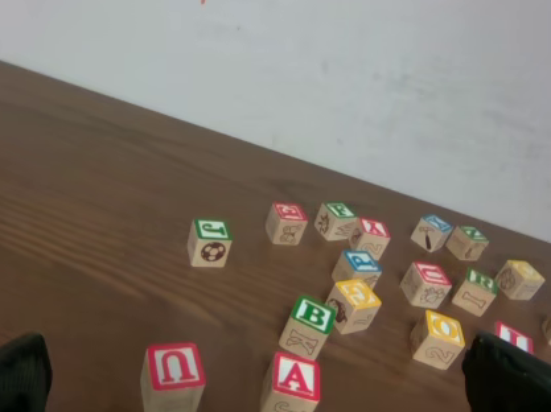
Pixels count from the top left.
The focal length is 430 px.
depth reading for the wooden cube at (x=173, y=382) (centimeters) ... 24
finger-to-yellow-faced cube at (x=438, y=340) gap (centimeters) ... 29
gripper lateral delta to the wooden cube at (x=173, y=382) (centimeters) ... 4 to the left
